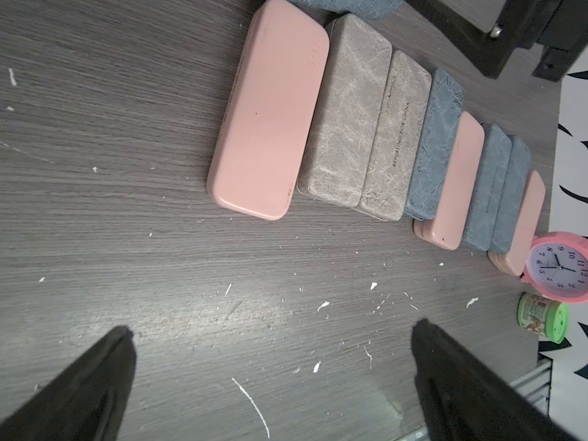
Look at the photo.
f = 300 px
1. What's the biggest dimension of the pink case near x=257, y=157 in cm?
15.7cm.
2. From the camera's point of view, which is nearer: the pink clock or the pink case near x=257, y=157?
The pink case.
